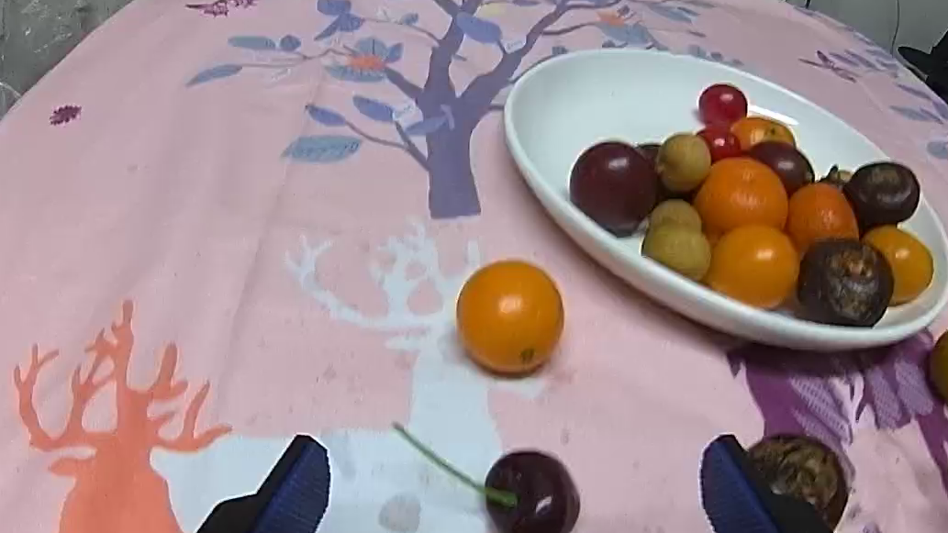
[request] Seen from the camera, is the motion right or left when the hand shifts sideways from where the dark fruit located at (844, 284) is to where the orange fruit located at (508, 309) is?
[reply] Left.
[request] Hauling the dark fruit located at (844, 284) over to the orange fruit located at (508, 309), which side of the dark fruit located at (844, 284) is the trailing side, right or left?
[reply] Right.
